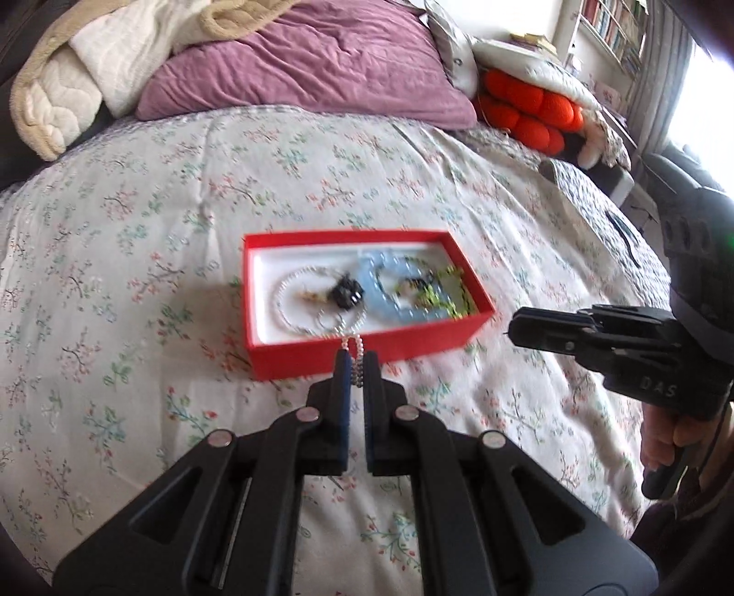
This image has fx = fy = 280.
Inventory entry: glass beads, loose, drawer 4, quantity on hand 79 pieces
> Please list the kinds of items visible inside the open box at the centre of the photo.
Beaded jewellery and a dark round ornament
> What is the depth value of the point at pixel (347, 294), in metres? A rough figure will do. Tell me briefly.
Approximately 0.19 m.
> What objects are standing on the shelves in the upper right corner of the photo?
The objects on the shelves are books.
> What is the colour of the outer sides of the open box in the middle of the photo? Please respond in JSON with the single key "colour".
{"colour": "red"}
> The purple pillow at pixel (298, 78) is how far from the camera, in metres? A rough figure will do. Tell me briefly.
0.45 m or so.
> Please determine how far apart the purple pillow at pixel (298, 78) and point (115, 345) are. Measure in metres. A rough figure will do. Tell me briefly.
~0.56 m
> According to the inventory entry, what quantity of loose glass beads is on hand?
79 pieces
